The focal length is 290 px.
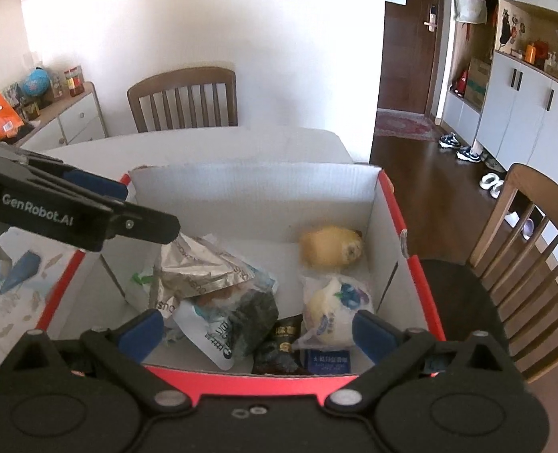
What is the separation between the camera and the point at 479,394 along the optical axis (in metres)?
0.048

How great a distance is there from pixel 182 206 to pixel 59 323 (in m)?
0.192

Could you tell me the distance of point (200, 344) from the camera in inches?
8.95

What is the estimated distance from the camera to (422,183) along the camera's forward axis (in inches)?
72.61

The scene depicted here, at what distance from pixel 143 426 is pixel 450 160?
8.396 ft

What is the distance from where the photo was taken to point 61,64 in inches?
39.11

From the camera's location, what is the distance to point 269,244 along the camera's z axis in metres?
0.363

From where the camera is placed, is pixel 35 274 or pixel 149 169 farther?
pixel 35 274

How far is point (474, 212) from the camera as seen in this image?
64.26 inches

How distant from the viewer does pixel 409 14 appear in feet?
6.793

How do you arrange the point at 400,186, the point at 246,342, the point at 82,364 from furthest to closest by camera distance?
the point at 400,186 → the point at 246,342 → the point at 82,364

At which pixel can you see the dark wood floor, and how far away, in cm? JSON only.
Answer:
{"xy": [426, 161], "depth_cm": 206.4}

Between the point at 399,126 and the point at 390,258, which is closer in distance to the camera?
the point at 390,258

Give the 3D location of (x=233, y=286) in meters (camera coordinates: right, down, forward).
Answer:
(-0.039, 0.052, 0.254)

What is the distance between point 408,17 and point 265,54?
2059mm

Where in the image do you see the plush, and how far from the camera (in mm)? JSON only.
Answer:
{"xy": [330, 246], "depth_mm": 302}

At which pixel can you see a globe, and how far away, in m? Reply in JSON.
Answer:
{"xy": [35, 81], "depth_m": 0.904}

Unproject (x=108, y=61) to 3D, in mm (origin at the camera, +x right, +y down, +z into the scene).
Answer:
(-744, -760, 1031)

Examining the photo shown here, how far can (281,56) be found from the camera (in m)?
1.079

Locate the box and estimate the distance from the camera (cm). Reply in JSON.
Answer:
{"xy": [398, 225], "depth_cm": 24.2}

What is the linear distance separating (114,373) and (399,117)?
3.073 meters

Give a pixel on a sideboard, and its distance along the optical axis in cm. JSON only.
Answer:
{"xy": [73, 117], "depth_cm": 98.7}
